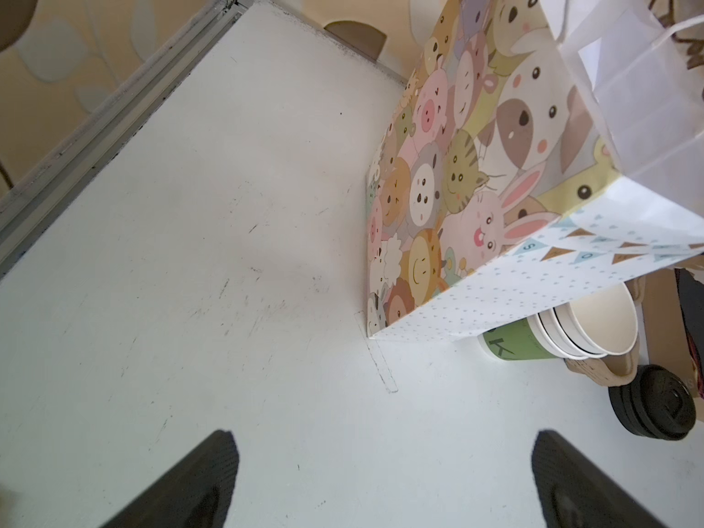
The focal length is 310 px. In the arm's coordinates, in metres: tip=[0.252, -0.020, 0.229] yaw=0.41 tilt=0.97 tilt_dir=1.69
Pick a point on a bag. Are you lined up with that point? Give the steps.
Bag: pixel (553, 176)
Spot straight below the gripper: (292, 438)
Offset right in the image ≈ 0.065 m
Offset up in the image ≈ 0.096 m
Image right, in the arm's axes = (cos(yaw), sin(yaw)) = (cos(0.41), sin(0.41)) = (0.917, 0.399)
Image up, in the arm's axes = (-sin(yaw), cos(yaw)) = (-0.399, 0.917)
Move = offset right · image right + offset up · image up = 0.065 · (0.917, 0.399) + 0.096 · (-0.399, 0.917) = (0.021, 0.114) m
Target = tip + move = (0.252, -0.020) + (0.021, 0.114) = (0.273, 0.094) m
Distance to move = √(0.021² + 0.114²) = 0.116 m
Lined up (within 0.02 m)? 0.116 ≥ 0.02, so no
